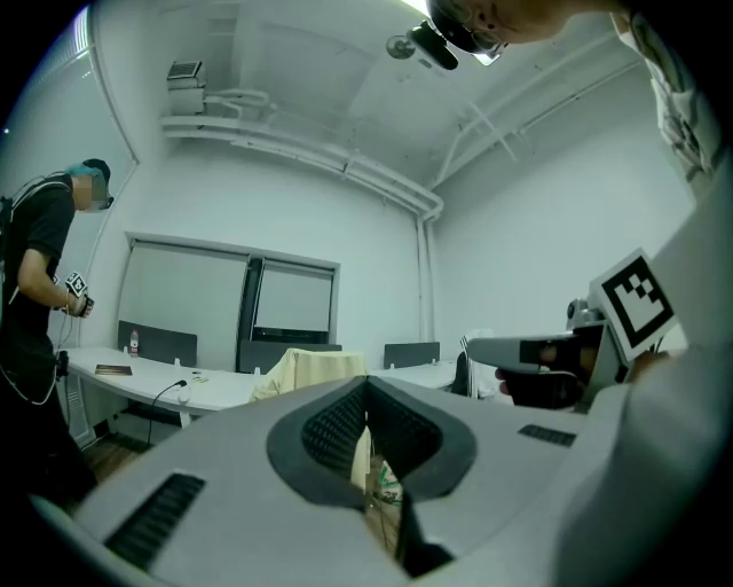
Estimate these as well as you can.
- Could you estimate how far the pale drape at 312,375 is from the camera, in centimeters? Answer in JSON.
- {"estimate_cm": 52}
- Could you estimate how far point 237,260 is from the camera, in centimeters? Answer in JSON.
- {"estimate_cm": 132}
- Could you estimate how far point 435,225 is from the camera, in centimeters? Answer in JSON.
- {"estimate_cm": 234}
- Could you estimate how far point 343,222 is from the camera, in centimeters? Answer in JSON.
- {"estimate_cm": 175}
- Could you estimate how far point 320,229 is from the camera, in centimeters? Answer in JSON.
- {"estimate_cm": 161}
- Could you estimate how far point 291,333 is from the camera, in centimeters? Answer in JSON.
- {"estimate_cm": 151}
